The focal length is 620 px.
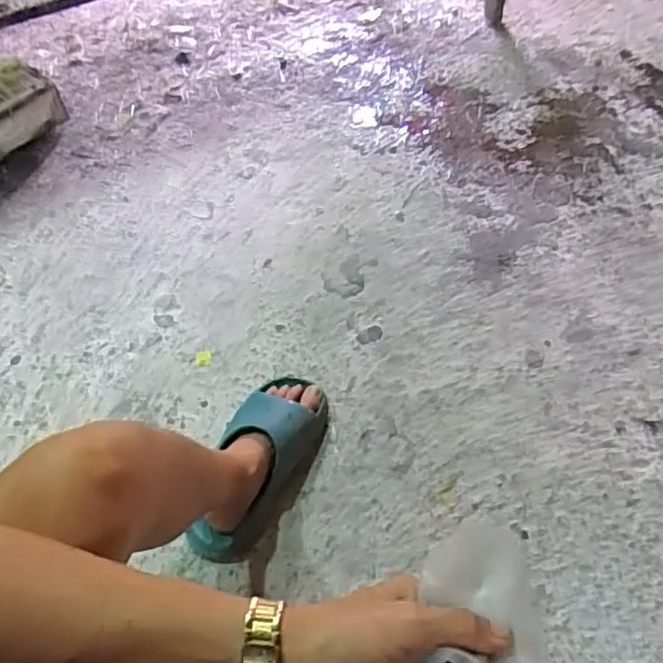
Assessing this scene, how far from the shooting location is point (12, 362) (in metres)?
0.967

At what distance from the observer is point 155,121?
131.2 cm

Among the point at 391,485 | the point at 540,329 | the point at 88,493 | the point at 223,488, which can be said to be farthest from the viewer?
the point at 540,329

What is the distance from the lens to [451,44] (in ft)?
4.822

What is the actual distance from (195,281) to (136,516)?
688 mm

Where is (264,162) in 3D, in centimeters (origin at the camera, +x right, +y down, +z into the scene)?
(-13.9, -34.9, 123.1)

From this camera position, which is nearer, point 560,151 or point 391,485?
point 391,485

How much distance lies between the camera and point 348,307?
1028mm

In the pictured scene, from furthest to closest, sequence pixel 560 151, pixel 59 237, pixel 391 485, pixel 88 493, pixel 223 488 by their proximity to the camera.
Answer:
pixel 560 151 > pixel 59 237 > pixel 391 485 > pixel 223 488 > pixel 88 493

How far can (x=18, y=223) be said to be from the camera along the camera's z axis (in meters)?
1.133

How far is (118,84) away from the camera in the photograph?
4.567ft

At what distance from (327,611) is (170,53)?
1429 millimetres

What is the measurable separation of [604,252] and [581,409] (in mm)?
329

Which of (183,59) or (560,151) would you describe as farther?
(183,59)

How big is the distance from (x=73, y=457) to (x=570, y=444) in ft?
2.315

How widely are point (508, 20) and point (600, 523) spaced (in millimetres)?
1258

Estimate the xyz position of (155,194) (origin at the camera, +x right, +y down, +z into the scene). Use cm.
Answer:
(-35.2, -27.4, 118.9)

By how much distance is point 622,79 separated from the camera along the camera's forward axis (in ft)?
4.578

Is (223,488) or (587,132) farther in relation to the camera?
(587,132)

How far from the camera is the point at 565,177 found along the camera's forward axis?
3.952ft

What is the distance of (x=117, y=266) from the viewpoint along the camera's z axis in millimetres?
1076

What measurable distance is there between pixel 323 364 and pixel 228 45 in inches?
37.44

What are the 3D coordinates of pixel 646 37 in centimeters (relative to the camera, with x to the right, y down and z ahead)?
(77.8, -73.2, 149.7)
